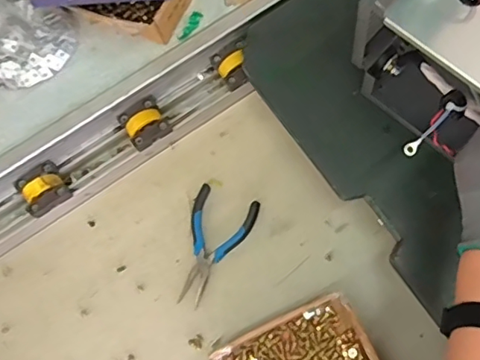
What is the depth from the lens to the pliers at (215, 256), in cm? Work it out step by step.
Edge pixels: (259, 202), (177, 302)
True size across the line of sight ≈ 16.7 cm
Apparent size = √((259 − 177)² + (302 − 202)²) = 129 px
Focal length ≈ 520 px
Depth = focal length × true size / apparent size = 520 × 16.7 / 129 = 67.3 cm
